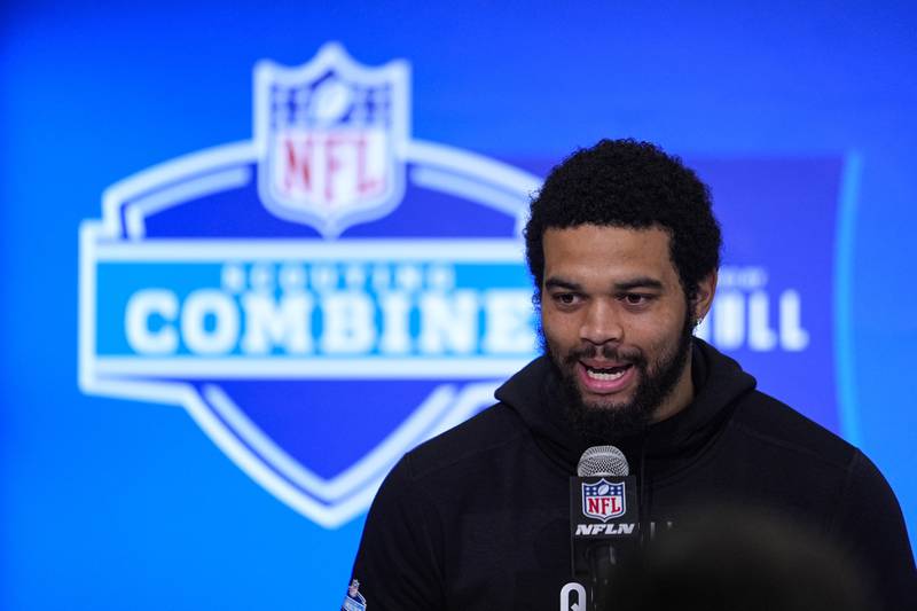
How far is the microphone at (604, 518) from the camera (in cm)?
758.5
